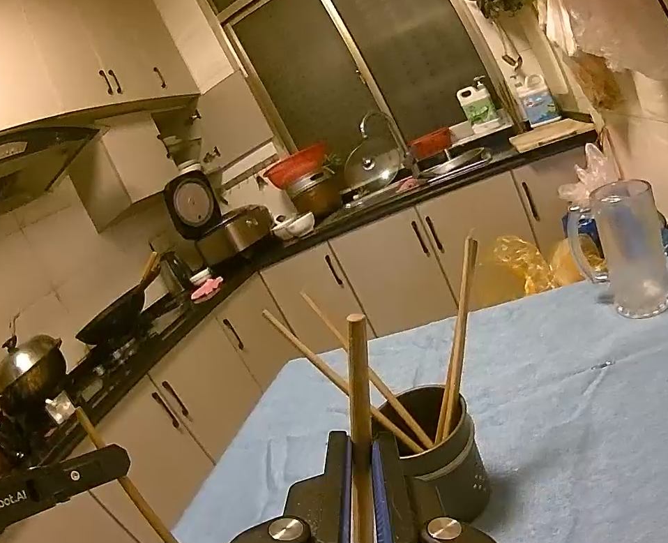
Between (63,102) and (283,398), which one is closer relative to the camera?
(283,398)

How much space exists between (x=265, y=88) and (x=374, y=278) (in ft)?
4.012

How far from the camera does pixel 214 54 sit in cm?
202.2

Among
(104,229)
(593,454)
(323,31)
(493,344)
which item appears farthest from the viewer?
(323,31)

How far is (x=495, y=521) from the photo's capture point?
10.99 inches

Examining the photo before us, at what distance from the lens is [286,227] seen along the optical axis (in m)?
1.826

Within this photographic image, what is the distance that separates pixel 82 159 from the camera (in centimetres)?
160.3

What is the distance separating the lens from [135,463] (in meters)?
0.996

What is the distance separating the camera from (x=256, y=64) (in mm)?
2082

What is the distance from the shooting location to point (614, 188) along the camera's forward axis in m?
0.417

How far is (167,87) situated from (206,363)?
1389mm

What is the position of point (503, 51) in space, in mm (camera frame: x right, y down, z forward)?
(707, -984, 1587)

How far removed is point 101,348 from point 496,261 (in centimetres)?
128.3

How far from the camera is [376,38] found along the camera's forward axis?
187.6 centimetres

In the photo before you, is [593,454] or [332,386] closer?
[593,454]

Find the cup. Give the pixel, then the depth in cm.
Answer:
(453,444), 26.9 cm

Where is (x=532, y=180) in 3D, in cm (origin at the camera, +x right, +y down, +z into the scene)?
(65.8, -32.4, 131.6)

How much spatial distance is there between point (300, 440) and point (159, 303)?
1562 millimetres
